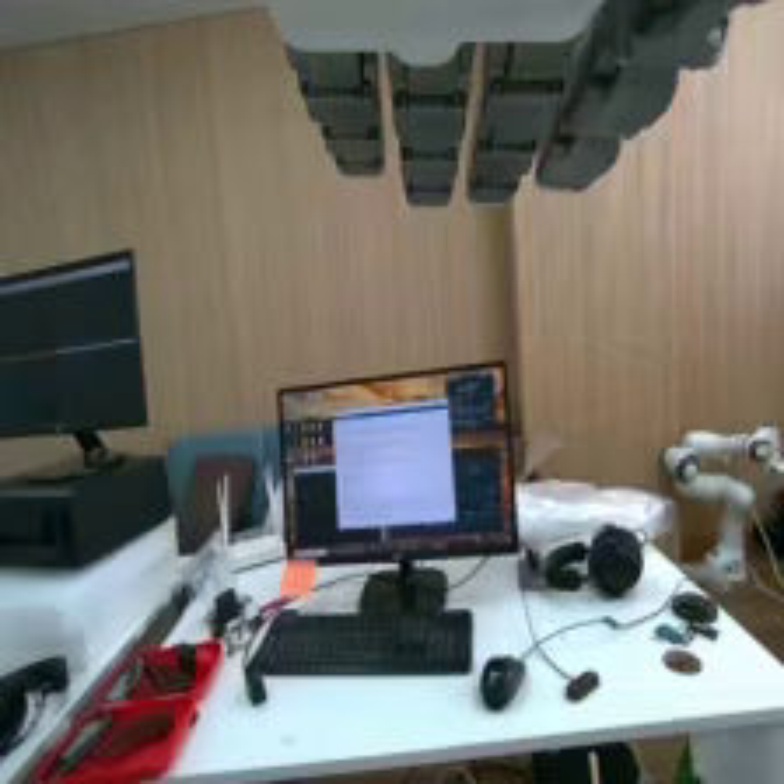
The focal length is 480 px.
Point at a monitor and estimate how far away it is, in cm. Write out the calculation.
Location: (400, 470)
Opposite edges: (283, 496), (514, 478)
Apparent size = √((514 - 283)² + (496 - 478)²) = 232 px
Physical size ≈ 53.1 cm
Depth = focal length × physical size / apparent size = 480 × 53.1 / 232 = 109.9 cm
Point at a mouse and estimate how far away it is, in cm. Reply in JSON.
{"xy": [502, 677], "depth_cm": 79.7}
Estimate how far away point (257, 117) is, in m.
2.582
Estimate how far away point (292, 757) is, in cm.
74.2
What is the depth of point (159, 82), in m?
2.568
